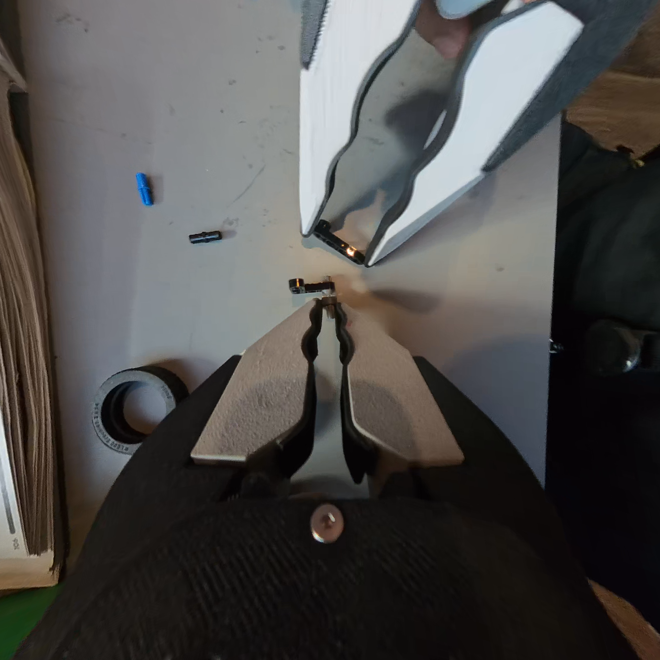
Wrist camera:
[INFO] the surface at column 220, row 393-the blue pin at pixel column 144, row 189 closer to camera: the surface at column 220, row 393
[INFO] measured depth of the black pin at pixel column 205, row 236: 148 mm
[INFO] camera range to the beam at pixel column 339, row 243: 147 mm
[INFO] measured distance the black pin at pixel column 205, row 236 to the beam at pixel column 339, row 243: 72 mm
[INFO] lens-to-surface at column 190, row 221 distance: 153 mm
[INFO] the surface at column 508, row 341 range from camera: 157 mm
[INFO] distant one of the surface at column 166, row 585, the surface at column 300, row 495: the surface at column 300, row 495
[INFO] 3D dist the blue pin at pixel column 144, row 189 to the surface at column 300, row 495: 185 mm
